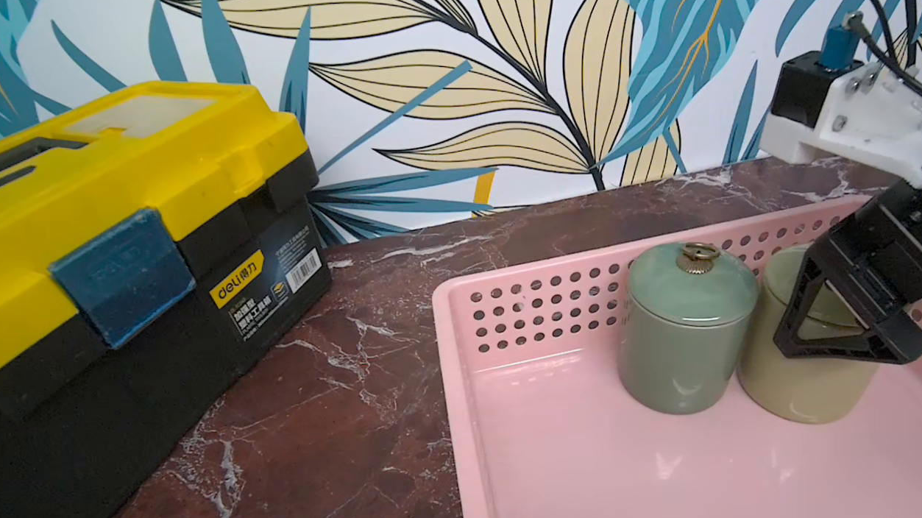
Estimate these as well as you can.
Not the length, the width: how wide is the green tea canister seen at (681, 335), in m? ~0.072 m.
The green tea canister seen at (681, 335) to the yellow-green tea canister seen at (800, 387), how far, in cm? ~8.9 cm.
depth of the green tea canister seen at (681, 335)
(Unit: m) ~0.300 m.
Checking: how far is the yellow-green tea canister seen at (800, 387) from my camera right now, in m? ~0.316 m.
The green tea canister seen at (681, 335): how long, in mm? ~110 mm.
